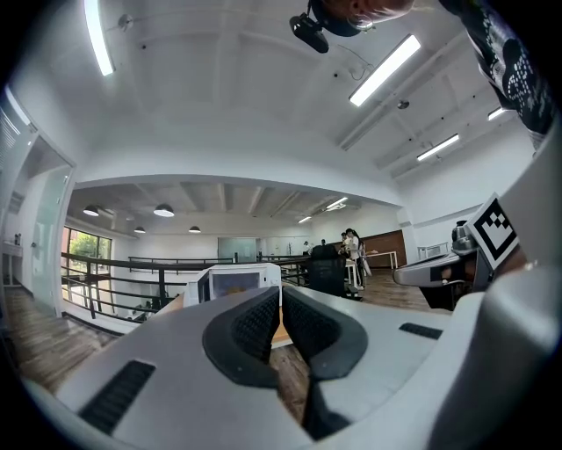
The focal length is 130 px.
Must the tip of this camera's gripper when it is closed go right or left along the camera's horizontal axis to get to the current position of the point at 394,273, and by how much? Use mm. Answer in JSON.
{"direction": "right", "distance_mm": 173}

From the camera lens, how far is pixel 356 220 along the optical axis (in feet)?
16.713

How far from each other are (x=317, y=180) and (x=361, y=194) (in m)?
1.214

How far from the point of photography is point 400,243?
3.681 metres

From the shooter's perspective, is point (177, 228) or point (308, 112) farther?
point (177, 228)

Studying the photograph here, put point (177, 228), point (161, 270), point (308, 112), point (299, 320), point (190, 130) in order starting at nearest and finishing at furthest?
point (299, 320)
point (161, 270)
point (190, 130)
point (308, 112)
point (177, 228)

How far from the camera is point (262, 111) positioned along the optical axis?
218.2cm

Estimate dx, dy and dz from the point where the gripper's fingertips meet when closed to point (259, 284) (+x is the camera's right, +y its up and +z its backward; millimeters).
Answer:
(-133, -315, -627)

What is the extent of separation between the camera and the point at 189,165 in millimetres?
1523

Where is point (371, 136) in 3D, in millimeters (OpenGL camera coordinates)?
(2296, 2162, -2578)

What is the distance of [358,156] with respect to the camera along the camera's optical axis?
3.068m

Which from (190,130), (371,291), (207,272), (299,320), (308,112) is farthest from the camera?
(371,291)

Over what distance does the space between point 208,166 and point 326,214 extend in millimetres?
5542

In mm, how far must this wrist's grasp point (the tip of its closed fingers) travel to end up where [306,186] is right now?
2198

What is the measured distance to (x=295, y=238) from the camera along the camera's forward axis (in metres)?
6.216

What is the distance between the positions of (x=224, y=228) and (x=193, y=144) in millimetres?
4728

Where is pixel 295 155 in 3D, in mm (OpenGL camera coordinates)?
(274, 1238, -2259)

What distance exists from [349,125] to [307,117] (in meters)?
1.035

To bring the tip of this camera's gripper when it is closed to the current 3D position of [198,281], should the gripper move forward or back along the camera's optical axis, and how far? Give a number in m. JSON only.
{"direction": "forward", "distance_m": 0.252}

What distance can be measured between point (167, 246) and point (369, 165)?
8.066 metres

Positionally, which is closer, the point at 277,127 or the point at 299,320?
the point at 299,320

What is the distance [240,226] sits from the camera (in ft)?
20.436

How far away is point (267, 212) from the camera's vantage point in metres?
6.438

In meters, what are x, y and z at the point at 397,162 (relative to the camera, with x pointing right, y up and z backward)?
(3.708, 1.920, -3.158)

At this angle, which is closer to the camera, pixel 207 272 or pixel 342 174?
pixel 207 272

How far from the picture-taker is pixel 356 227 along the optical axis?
16.584 ft

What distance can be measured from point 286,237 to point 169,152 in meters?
5.616
